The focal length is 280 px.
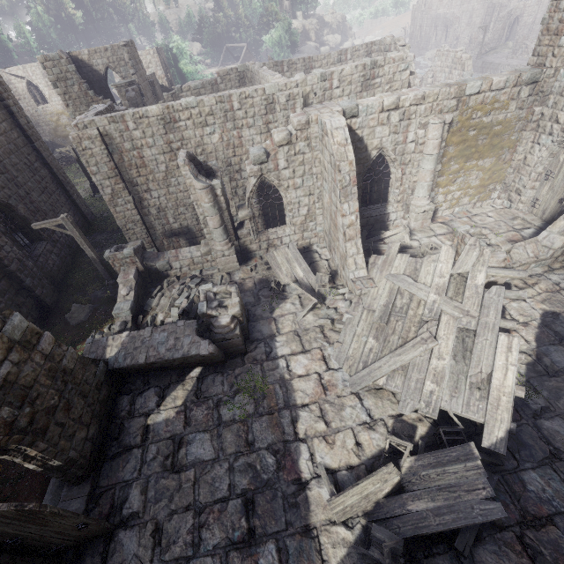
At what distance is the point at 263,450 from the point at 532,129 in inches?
682

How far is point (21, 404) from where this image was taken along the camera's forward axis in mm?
6508

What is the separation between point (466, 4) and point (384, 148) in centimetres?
9399

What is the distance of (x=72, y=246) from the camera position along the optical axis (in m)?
19.1

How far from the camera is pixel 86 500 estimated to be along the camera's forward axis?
7668 mm

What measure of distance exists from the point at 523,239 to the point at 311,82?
12354mm

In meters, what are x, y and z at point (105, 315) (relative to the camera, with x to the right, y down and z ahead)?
(-8.67, 1.67, 13.84)

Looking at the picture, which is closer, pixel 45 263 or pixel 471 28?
pixel 45 263

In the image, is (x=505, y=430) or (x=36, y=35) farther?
(x=36, y=35)

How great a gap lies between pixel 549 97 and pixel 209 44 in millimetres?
86896

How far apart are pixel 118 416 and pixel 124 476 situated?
198cm

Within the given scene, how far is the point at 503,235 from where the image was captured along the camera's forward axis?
43.8ft

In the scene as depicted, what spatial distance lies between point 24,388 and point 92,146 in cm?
1131

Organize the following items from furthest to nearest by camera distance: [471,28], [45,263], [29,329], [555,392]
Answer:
1. [471,28]
2. [45,263]
3. [555,392]
4. [29,329]

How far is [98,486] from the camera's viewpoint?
7973 millimetres

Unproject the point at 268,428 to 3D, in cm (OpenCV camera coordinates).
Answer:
(-41, 438, 841)

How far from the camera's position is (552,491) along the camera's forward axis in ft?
21.5

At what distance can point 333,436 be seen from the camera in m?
8.02

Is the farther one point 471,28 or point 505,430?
point 471,28

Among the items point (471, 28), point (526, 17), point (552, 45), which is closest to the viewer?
point (552, 45)

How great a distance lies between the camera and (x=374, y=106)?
11125mm

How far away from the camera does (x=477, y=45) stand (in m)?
59.3

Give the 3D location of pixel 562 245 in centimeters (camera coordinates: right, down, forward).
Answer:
(1093, -142, 1098)
